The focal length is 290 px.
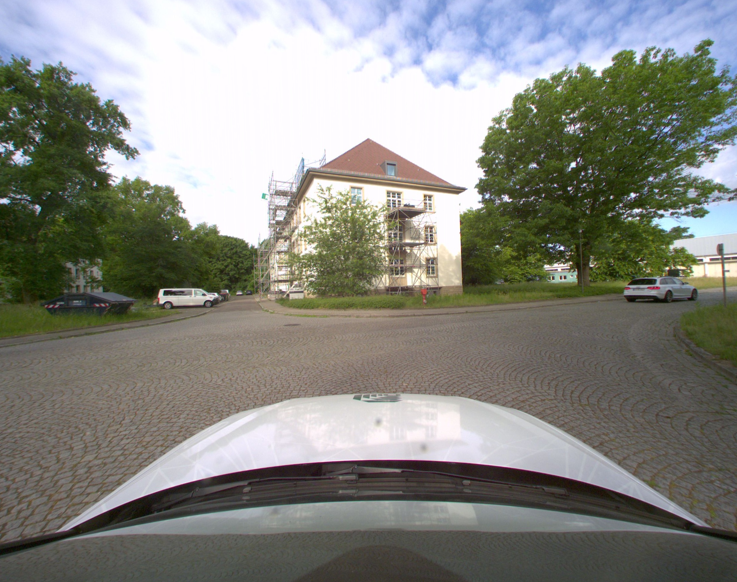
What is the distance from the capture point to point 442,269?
3223 centimetres

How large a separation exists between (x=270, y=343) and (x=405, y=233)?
2453 centimetres

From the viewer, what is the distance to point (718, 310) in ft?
29.0

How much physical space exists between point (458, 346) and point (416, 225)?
25675mm

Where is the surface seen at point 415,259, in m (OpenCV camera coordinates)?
(5.05, -3.33, 30.84)

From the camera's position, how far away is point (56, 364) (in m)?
6.51

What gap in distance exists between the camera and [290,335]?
30.2ft

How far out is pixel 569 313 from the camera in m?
12.0

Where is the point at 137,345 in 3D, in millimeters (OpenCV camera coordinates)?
(-6416, 1498, 8224)

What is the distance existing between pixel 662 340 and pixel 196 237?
194 ft

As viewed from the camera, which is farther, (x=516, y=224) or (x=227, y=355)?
(x=516, y=224)

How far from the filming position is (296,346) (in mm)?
7559

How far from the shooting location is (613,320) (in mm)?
10191

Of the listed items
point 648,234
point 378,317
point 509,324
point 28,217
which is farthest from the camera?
point 28,217

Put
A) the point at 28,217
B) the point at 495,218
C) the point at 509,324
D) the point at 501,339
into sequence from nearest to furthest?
1. the point at 501,339
2. the point at 509,324
3. the point at 495,218
4. the point at 28,217

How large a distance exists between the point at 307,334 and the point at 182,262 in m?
41.2

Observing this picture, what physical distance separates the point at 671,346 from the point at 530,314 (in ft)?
18.1

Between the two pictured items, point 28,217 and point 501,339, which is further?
point 28,217

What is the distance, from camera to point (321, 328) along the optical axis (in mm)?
10420

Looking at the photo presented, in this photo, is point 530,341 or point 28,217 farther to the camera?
point 28,217

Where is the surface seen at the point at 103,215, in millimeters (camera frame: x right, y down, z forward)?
(-25299, -7196, 28031)

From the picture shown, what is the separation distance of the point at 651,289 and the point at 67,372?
75.2 ft

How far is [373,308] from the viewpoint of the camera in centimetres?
1744
